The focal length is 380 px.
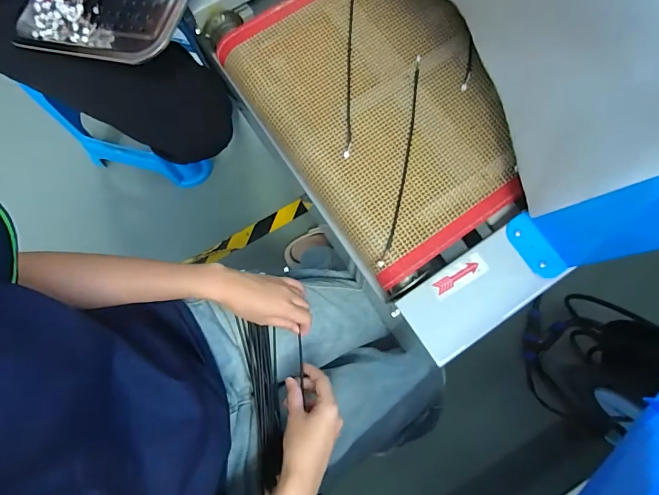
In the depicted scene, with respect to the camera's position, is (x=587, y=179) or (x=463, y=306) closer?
(x=587, y=179)

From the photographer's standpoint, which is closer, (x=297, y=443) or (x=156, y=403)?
(x=156, y=403)

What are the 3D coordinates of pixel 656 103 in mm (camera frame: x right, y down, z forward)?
(224, -99, 254)

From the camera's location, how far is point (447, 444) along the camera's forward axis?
3.285 ft

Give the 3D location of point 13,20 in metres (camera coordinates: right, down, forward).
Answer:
(-0.440, -0.317, 0.525)

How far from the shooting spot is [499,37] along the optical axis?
0.410 m

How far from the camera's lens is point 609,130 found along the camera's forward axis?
31.1 cm

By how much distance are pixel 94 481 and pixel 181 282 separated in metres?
0.202

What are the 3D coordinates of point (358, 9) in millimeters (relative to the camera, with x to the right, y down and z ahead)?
(39, -323, 506)

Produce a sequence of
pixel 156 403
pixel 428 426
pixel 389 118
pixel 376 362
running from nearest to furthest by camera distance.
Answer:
pixel 156 403, pixel 389 118, pixel 376 362, pixel 428 426

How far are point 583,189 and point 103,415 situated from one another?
45.4cm

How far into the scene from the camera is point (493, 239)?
438 millimetres

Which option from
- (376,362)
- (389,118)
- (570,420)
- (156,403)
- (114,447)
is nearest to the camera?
(114,447)

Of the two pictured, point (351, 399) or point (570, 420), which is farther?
point (570, 420)

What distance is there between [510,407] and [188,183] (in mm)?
1049

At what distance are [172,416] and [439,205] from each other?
1.195 feet

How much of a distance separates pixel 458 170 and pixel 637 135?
20.1cm

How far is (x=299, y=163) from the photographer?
48.6cm

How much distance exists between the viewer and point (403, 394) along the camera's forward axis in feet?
1.760

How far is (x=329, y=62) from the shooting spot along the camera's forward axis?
19.37 inches

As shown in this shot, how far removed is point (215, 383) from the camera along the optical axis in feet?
1.414

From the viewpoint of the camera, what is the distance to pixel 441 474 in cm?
96.7

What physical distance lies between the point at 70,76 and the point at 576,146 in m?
0.689
